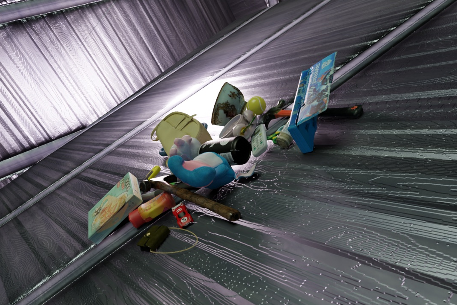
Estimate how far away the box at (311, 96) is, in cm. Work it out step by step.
Opposite edges: (329, 54), (304, 153)
Actual size ≈ 25.7 cm
Apparent size = √((329 − 304)² + (153 − 54)²) = 102 px
Focal length ≈ 390 px
Distance = focal length × actual size / apparent size = 390 × 25.7 / 102 = 98.3 cm
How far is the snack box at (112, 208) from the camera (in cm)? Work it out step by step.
Opposite edges: (88, 233), (139, 183)
Actual size ≈ 21.7 cm
Apparent size = √((139 − 88)² + (233 − 183)²) = 71 px
Distance = focal length × actual size / apparent size = 390 × 21.7 / 71 = 119.2 cm
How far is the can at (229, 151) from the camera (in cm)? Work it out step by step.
Opposite edges: (198, 152), (251, 150)
Actual size ≈ 15.1 cm
Apparent size = √((251 − 198)² + (152 − 150)²) = 53 px
Distance = focal length × actual size / apparent size = 390 × 15.1 / 53 = 111.1 cm
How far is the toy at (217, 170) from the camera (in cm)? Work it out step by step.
Opposite edges: (167, 164), (253, 173)
Actual size ≈ 22.3 cm
Apparent size = √((253 − 167)² + (173 − 164)²) = 86 px
Distance = focal length × actual size / apparent size = 390 × 22.3 / 86 = 101.1 cm
